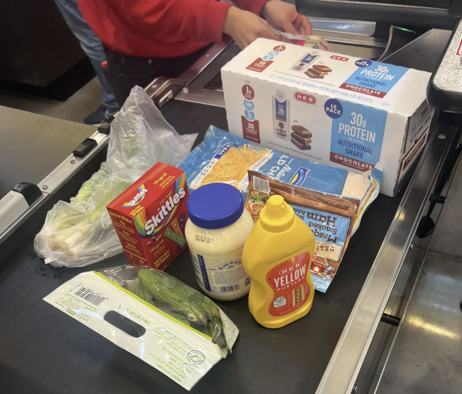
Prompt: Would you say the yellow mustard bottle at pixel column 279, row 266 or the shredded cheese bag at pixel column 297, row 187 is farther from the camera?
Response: The shredded cheese bag

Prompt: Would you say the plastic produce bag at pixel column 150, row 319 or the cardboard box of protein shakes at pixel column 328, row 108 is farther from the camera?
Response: The cardboard box of protein shakes

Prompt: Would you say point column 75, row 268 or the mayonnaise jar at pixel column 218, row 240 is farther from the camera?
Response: Point column 75, row 268

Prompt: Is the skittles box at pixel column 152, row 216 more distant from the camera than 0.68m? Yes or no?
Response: Yes

